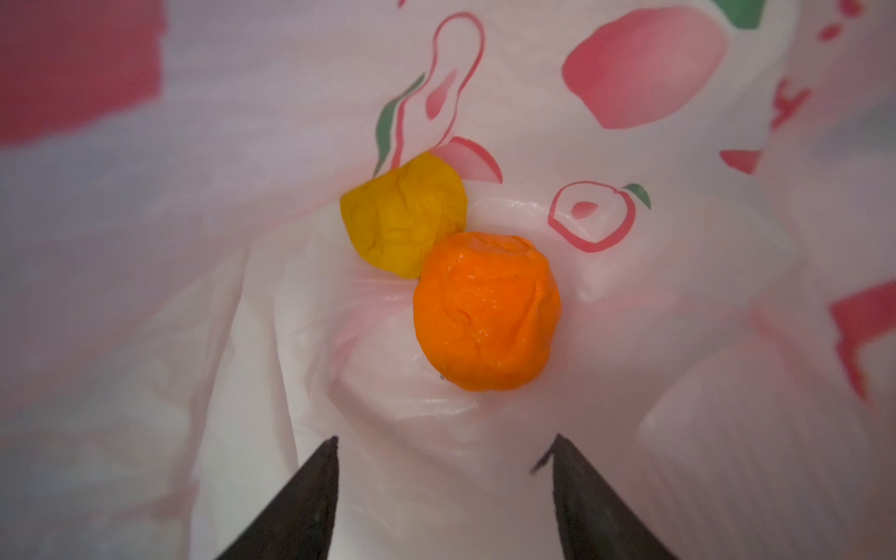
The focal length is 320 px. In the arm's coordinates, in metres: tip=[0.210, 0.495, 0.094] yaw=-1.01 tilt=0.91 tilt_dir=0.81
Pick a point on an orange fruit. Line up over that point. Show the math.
Orange fruit: pixel (486, 311)
Spot straight below the gripper: (489, 438)
Gap right in the image ≈ 0.007 m
Gap up in the image ≈ 0.057 m
Image right, in the arm's axes = (cos(yaw), sin(yaw)) = (cos(-1.01), sin(-1.01)) = (0.532, -0.847)
Image up, in the arm's axes = (-sin(yaw), cos(yaw)) = (0.847, 0.532)
Move = gap right * image right + gap up * image up = 0.007 * (0.532, -0.847) + 0.057 * (0.847, 0.532) = (0.052, 0.024) m
Goal = tip + move = (0.210, 0.495) + (0.052, 0.024) = (0.262, 0.519) m
Length of the move = sqrt(0.052^2 + 0.024^2) = 0.057 m
Lined up to begin with (within 0.02 m)? 0.057 >= 0.02, so no
